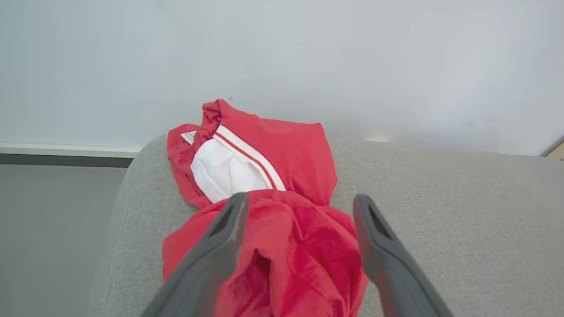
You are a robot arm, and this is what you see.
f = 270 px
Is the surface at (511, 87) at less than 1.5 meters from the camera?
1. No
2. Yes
2
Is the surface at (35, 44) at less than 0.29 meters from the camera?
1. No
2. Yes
1
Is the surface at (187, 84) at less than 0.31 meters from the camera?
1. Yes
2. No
2
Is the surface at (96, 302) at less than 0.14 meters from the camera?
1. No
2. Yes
1
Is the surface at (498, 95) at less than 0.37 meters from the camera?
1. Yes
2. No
2
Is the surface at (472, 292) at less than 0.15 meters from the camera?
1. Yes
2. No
2
